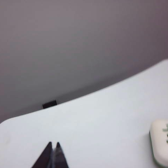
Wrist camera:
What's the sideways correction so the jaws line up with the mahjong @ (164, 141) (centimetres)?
19.7 to the right
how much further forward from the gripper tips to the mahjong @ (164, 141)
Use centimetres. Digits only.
15.8
